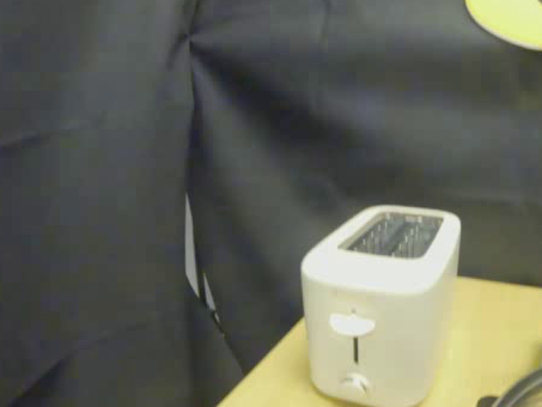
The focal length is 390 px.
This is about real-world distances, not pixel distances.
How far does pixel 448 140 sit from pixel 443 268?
33.8 cm

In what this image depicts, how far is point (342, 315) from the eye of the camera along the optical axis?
0.327 m

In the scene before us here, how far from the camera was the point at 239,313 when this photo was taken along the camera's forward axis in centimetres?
93.1

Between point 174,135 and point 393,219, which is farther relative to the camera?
point 174,135

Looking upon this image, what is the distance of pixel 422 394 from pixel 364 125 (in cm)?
49.3

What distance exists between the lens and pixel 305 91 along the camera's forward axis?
673mm

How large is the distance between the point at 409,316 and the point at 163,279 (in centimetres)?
53.4

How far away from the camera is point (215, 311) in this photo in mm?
971

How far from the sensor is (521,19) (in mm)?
461

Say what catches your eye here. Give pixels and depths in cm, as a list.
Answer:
- white toaster [379, 308]: 30.8 cm

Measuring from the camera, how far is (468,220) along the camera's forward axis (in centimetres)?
58.8

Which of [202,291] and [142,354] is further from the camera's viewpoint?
[202,291]

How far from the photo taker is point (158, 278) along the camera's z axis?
705 millimetres

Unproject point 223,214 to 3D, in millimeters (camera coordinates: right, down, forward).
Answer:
(-106, 26, 839)

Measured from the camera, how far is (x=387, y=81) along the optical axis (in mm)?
598

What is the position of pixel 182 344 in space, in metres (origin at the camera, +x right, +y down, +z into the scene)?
(-0.203, 0.319, 0.747)

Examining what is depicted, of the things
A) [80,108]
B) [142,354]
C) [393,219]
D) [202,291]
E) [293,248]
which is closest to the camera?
[393,219]

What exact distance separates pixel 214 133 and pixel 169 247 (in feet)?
0.870
